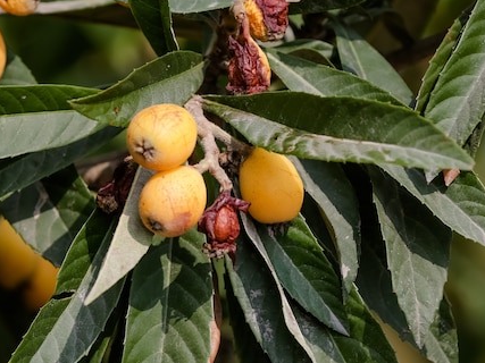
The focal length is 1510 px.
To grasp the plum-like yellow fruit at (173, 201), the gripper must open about 3.0 centimeters.
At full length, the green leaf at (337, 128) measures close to 12.5 centimeters.
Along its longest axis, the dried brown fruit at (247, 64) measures 3.6 centimeters.
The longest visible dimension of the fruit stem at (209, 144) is 4.8 centimeters.
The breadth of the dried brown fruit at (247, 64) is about 1.9 centimeters.
